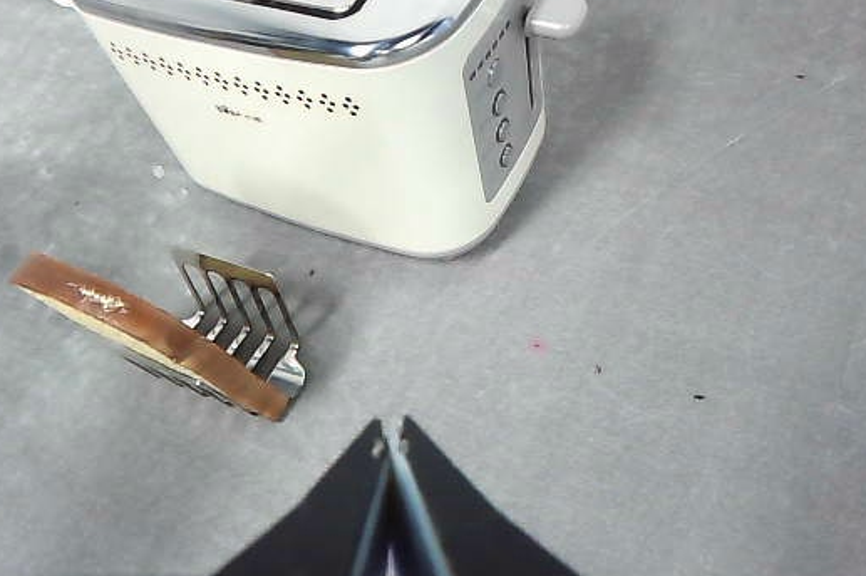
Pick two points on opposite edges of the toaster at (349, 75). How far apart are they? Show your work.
True span: about 24.6 cm
Endpoints: (121, 75), (541, 75)
Apparent span = 541 - 121 = 420 px
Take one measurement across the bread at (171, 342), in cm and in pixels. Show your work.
True span: about 16.3 cm
Endpoints: (20, 264), (286, 402)
Apparent span = sqrt((286 - 20)^2 + (402 - 264)^2) = 300 px
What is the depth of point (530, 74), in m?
0.430
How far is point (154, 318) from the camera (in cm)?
34.0
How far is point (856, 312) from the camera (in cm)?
40.9
